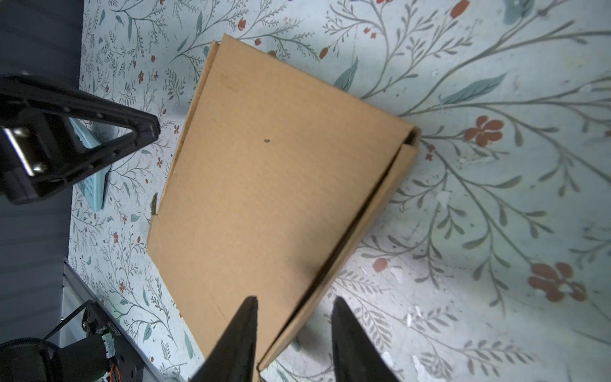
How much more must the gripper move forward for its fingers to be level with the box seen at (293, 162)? 46 mm
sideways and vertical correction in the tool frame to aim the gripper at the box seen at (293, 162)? left 2 mm, up 48 mm
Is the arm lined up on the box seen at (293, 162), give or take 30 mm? no
